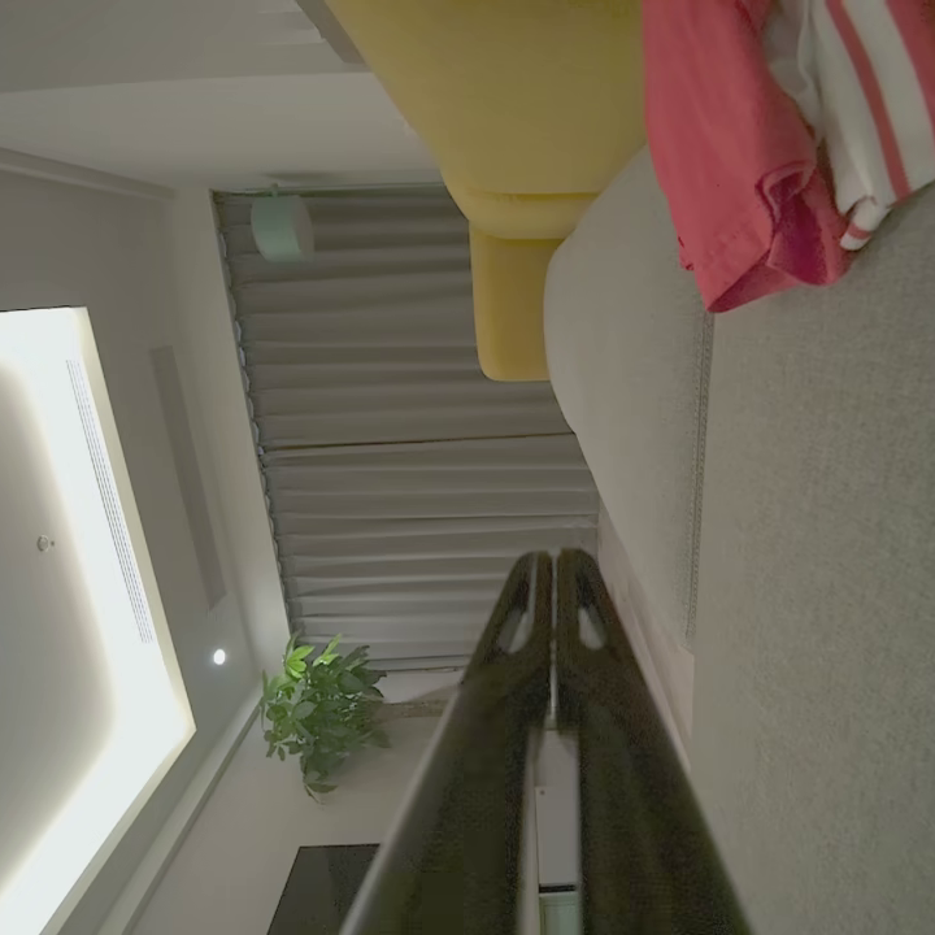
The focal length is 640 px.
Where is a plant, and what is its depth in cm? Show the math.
Pixel: (318, 705)
Endpoints: (263, 723), (376, 711)
Size in pixels = sqrt((376 - 263)**2 + (723 - 711)**2) = 114 px
True size ~ 58.6 cm
Distance from the camera = focal length * true size / size in pixels = 640 * 58.6 / 114 = 329.0 cm
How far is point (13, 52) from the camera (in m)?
1.478
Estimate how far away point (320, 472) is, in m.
3.844
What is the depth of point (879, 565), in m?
0.196
